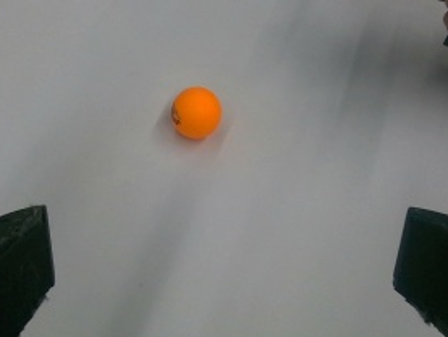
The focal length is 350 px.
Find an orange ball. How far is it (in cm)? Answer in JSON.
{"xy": [196, 109], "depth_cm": 26.7}
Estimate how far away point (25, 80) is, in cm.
31.6
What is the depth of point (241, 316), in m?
0.247
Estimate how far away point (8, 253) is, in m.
0.069
